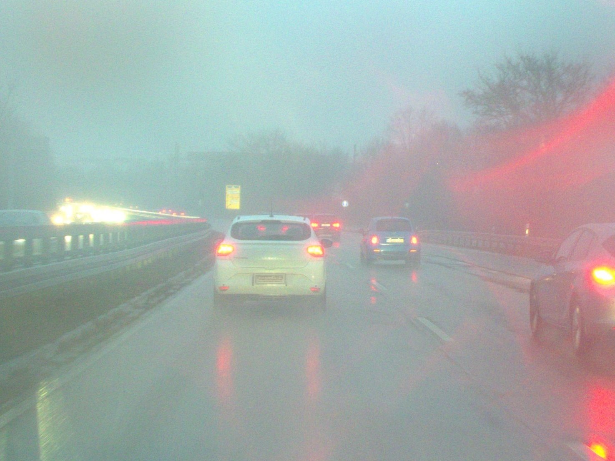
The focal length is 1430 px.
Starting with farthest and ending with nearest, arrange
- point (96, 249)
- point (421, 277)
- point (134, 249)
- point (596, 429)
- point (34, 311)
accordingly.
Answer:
point (421, 277) > point (134, 249) > point (96, 249) > point (34, 311) > point (596, 429)

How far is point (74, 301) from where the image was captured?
72.4 ft

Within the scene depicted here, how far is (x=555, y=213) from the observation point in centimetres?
1426

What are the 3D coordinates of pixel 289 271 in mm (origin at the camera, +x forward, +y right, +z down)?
(20494, -262, 580)

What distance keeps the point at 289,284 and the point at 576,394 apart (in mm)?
6958

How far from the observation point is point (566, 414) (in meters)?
14.1

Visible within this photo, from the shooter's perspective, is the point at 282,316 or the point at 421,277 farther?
the point at 421,277

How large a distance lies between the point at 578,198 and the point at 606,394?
198 centimetres

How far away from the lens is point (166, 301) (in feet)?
67.2

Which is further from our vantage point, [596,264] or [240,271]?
[240,271]

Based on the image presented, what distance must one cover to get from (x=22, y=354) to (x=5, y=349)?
83 cm

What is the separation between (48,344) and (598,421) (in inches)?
232

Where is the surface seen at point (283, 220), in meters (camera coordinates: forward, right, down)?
(20.74, -0.35, -0.15)

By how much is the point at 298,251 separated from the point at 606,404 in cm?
725

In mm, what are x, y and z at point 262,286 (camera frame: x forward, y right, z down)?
(20456, -653, 805)

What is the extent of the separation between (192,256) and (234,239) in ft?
2.19

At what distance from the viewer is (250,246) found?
20.5m

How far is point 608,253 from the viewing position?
1428cm

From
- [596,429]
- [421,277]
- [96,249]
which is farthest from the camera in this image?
[421,277]

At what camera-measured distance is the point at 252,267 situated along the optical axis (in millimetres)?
20584

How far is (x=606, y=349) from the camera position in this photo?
14374mm

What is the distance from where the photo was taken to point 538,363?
47.1ft

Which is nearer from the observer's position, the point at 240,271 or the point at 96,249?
the point at 240,271
